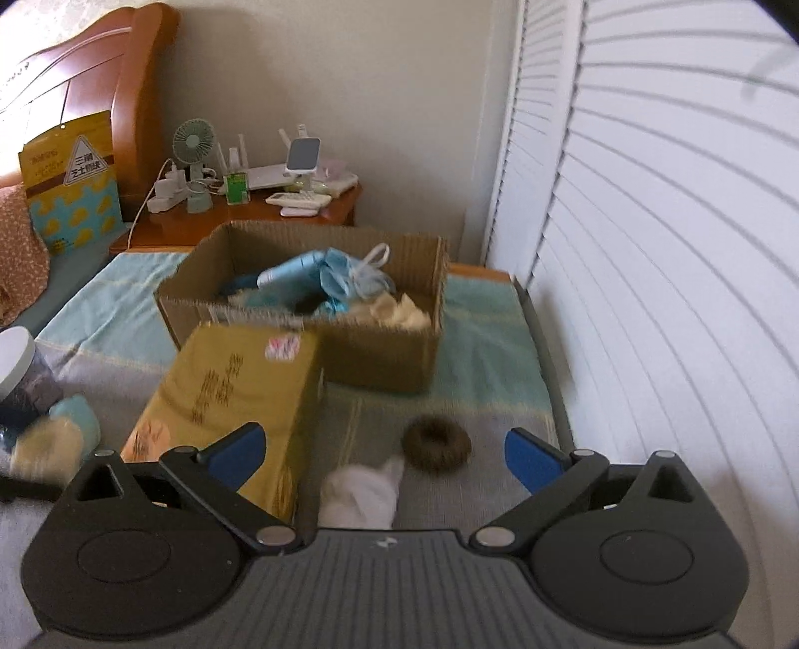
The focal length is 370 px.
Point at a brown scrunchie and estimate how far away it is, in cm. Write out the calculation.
Location: (438, 442)
Edges: (405, 429), (467, 460)
Span in the image = sqrt((467 - 405)^2 + (460 - 429)^2) = 69 px
True span ≈ 4.3 cm
Depth = focal length * true span / span in the image = 370 * 4.3 / 69 = 23.1 cm
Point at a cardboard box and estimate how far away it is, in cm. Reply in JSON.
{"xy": [384, 357], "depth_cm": 25.1}
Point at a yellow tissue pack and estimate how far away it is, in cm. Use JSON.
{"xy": [224, 394], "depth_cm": 19.2}
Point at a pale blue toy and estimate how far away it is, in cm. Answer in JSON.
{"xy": [75, 419], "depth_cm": 18.8}
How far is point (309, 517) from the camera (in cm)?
19.9
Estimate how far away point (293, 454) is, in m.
0.185
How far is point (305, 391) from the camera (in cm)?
20.4
